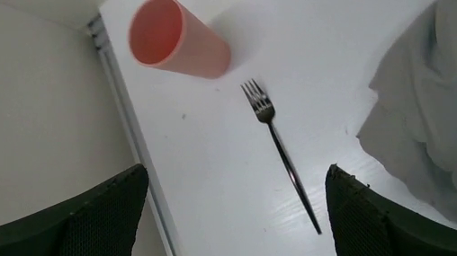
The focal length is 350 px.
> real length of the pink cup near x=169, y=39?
131 millimetres
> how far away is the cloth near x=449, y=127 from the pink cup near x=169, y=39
356 millimetres
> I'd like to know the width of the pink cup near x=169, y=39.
78 millimetres
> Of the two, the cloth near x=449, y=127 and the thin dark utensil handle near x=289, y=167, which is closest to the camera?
the cloth
